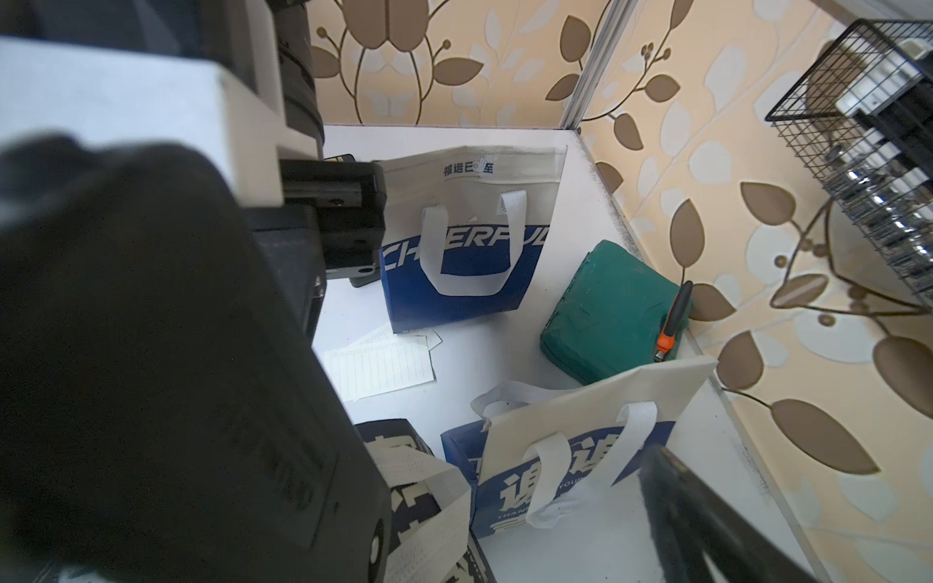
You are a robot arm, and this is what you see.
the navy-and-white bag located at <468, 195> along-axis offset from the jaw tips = 27cm
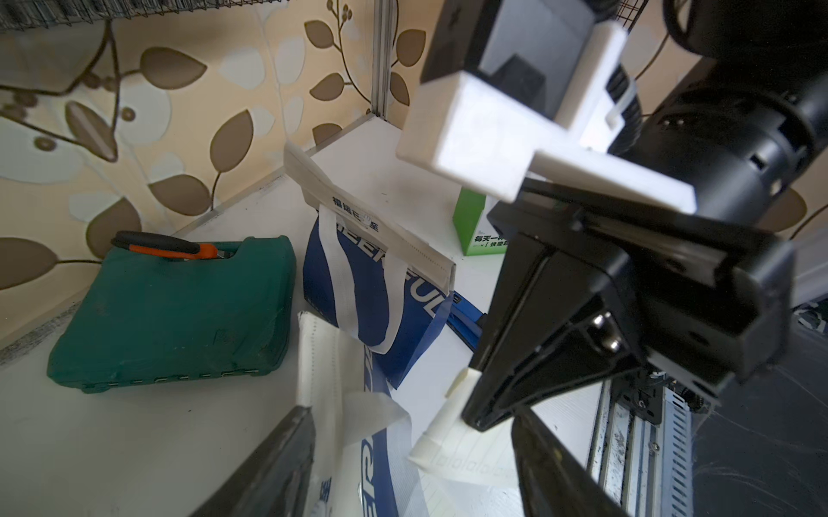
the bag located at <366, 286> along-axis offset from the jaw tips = 22cm
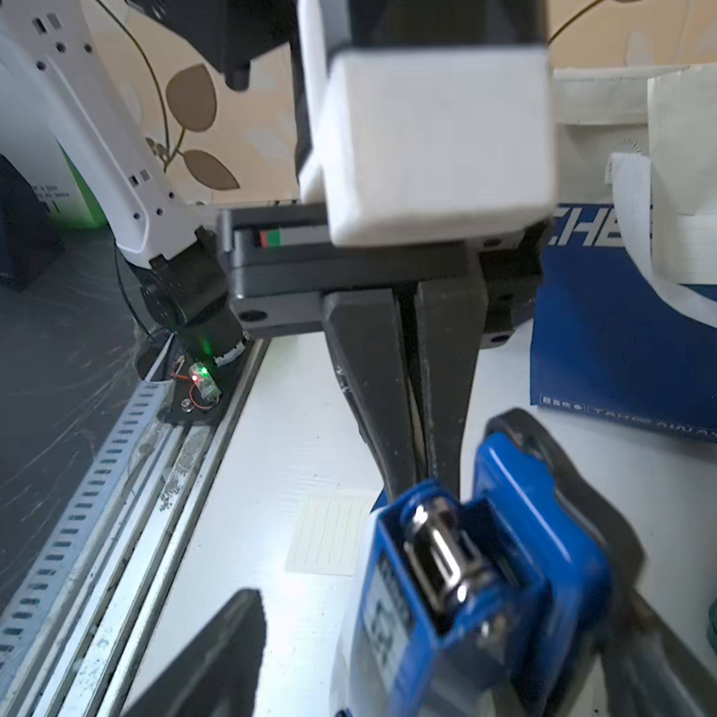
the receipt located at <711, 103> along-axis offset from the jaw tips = 27cm
